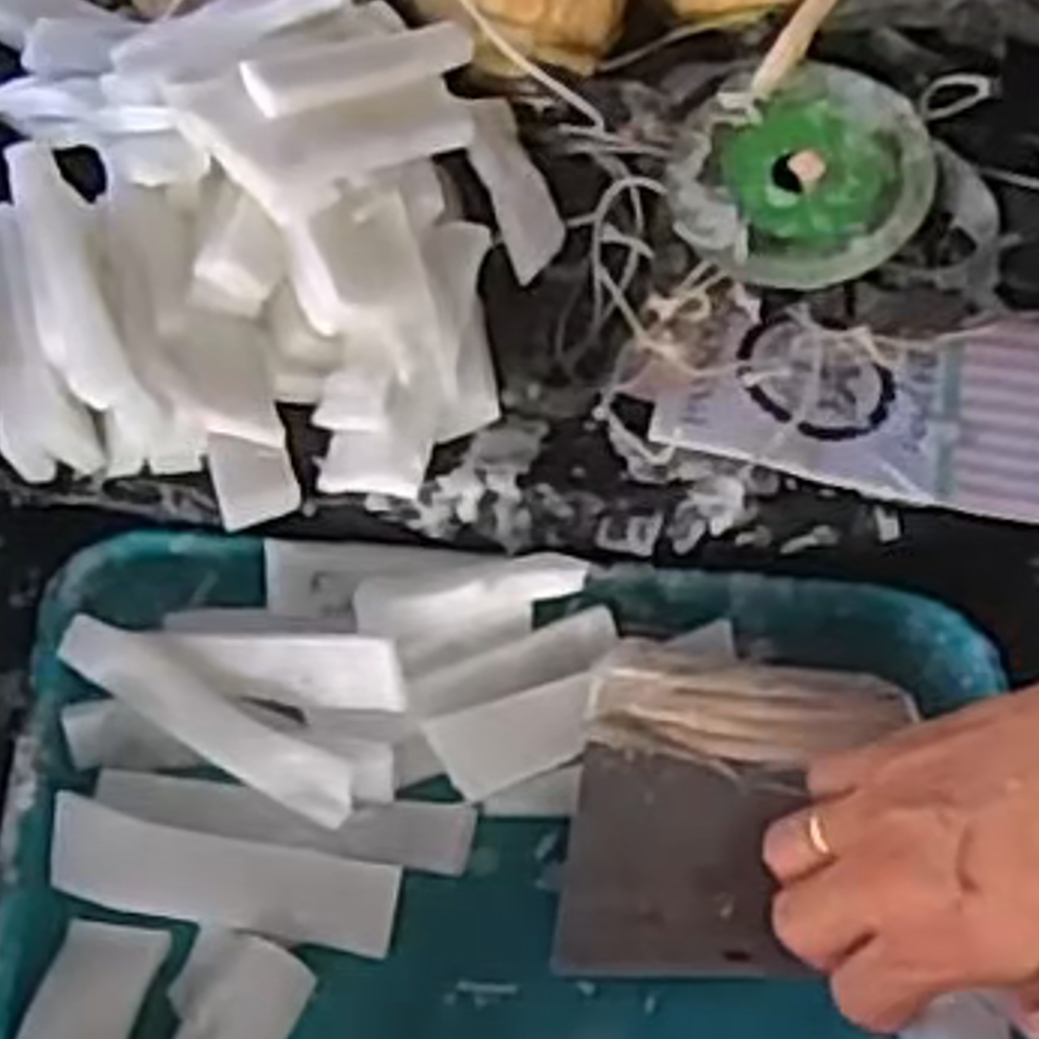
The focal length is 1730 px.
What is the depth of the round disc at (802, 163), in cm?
64.5
